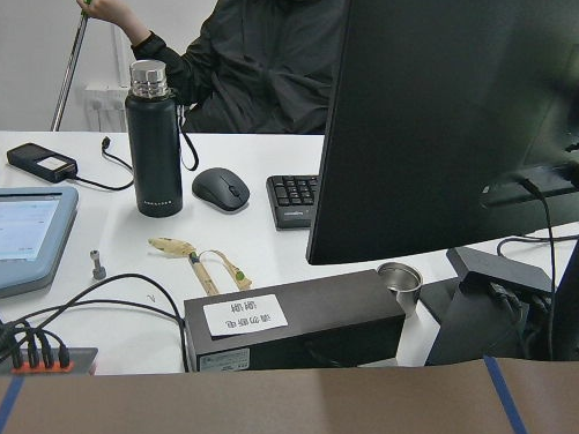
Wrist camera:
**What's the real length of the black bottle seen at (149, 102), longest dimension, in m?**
about 0.228m

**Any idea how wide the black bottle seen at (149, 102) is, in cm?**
about 6.7cm

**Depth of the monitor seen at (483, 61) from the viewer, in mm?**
about 432mm

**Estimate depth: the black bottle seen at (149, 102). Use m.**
about 0.722m

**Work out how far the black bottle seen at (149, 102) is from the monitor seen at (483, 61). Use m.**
about 0.451m

